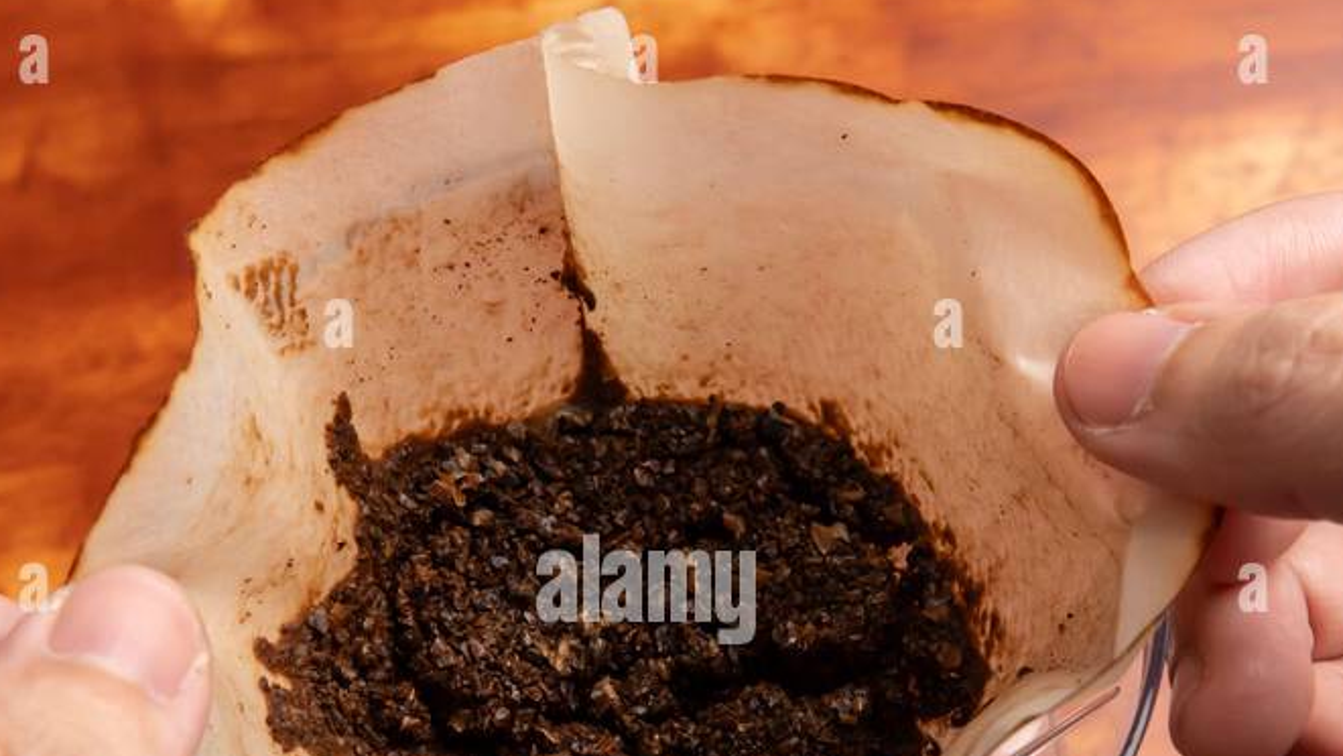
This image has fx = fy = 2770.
How much distance lies between the paper coffee filter @ x=673, y=303 and the wet coffee grounds @ x=616, y=696, point to point?
Options: 17cm | 33cm | 5cm | 9cm
5cm

How far is the wet coffee grounds from me, looking through this camera?
Options: 29cm | 20cm | 13cm
29cm

How far does the paper coffee filter lie from the point of view of this shot?
Options: 22cm | 31cm
31cm

